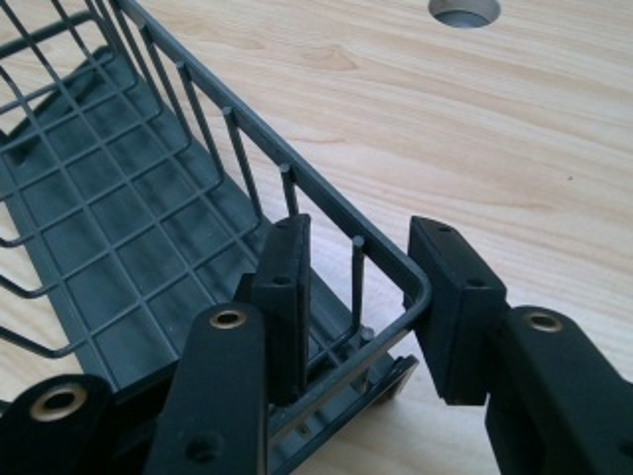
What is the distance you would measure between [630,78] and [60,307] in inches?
13.18

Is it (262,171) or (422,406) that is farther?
(262,171)

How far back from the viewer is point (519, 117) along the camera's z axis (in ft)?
0.791

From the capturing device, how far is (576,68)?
258 millimetres

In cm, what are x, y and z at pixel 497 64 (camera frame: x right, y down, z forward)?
(11.3, -10.9, 26.6)

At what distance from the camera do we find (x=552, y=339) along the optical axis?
0.219 feet

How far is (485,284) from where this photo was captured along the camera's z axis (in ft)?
0.250

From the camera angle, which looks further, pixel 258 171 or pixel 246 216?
pixel 258 171

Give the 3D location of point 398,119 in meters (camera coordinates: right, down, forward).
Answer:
(0.047, -0.068, 0.247)

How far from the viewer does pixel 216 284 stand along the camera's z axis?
0.198m

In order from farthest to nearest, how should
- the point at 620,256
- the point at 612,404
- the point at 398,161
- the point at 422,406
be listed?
the point at 398,161
the point at 620,256
the point at 422,406
the point at 612,404

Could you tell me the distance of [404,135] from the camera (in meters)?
0.241

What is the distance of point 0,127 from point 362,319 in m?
0.252

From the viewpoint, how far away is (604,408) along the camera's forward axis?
2.10 inches

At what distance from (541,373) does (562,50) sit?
0.278 metres

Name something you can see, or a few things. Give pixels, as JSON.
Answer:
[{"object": "basket", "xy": [232, 111]}]

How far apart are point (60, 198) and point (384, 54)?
213mm

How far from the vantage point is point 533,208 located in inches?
8.22
